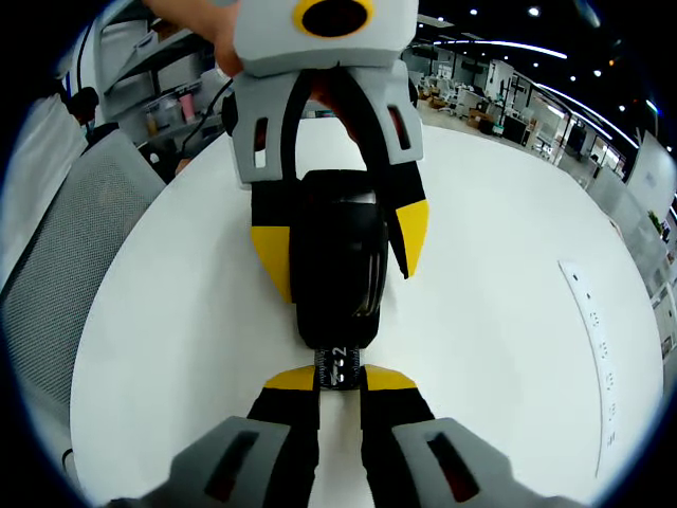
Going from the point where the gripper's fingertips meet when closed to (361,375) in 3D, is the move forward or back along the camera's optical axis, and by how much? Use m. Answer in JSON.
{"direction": "back", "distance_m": 0.021}

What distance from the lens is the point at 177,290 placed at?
0.516 ft

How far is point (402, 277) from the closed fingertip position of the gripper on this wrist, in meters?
0.079

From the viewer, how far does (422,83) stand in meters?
3.510

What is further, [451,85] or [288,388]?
[451,85]

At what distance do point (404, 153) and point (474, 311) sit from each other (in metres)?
0.126

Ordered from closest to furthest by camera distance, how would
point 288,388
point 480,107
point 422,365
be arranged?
point 288,388 < point 422,365 < point 480,107

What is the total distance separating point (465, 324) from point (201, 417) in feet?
0.642

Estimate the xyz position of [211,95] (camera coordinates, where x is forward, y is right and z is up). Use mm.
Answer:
(812, -714, 898)

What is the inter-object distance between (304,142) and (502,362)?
0.409 m

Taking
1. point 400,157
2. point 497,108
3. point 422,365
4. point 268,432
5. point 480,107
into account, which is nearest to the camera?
point 268,432

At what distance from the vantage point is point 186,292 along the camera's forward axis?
15.6 cm

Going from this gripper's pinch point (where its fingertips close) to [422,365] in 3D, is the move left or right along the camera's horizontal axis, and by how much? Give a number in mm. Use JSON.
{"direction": "right", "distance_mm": 47}

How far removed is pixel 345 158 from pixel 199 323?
0.279 m

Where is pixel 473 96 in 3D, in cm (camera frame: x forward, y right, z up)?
(306.5, 267.2, 335.0)

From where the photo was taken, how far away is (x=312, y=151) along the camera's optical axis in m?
0.321

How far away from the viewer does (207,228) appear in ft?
0.680

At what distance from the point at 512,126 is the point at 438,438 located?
5.232 metres

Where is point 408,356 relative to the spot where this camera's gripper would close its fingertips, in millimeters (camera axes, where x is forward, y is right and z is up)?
(6, 39, 1)

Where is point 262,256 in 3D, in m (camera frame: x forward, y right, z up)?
(0.113, -0.042, 0.002)

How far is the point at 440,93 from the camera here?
3.491 meters

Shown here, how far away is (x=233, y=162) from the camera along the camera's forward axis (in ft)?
1.021

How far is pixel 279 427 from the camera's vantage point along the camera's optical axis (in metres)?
0.054

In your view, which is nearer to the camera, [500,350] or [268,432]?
[268,432]

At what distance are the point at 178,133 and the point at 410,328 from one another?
4.644 ft

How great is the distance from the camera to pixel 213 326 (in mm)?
140

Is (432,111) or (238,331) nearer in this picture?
(238,331)
